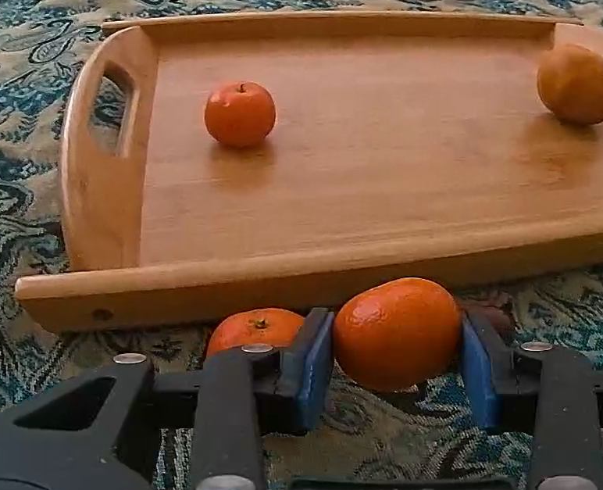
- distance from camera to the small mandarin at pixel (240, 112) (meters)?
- Approx. 0.272 meters.
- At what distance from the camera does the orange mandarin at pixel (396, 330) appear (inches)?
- Approx. 5.4 inches.
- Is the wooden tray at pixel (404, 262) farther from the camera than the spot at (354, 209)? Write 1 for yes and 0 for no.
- 0
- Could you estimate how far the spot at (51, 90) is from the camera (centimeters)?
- Approx. 34.2 centimeters.
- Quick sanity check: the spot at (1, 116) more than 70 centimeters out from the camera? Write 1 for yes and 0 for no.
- 0
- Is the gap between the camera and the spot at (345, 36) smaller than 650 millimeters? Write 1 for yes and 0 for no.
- 1
